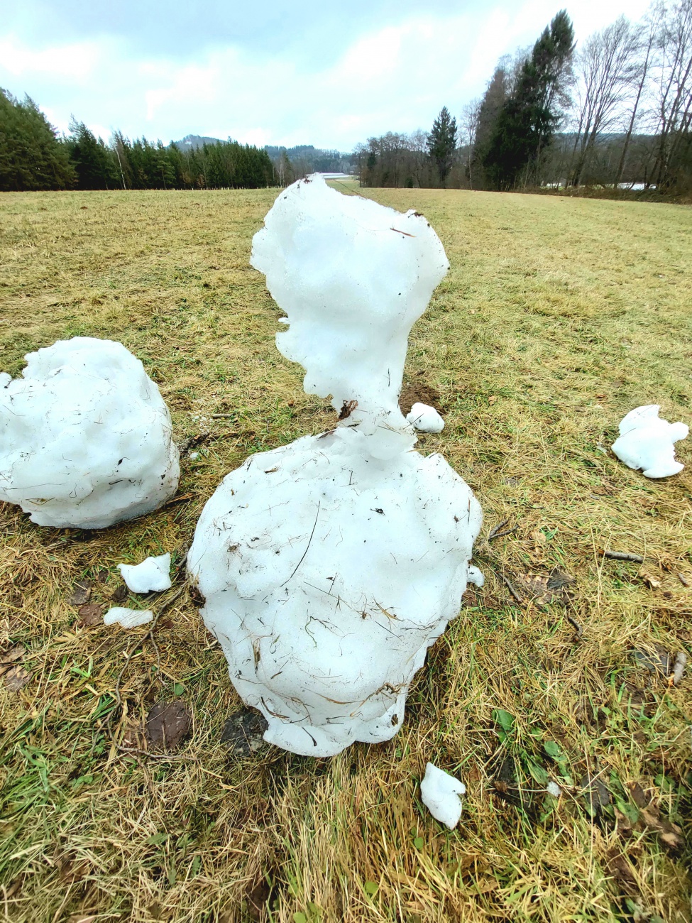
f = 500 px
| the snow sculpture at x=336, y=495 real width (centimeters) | 42.8 |
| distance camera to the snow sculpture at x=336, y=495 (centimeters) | 88.2 |
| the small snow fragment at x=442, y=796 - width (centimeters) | 8.2 |
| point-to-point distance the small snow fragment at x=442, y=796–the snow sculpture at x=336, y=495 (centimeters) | 57.9 |
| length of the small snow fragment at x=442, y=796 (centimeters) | 12.6 |
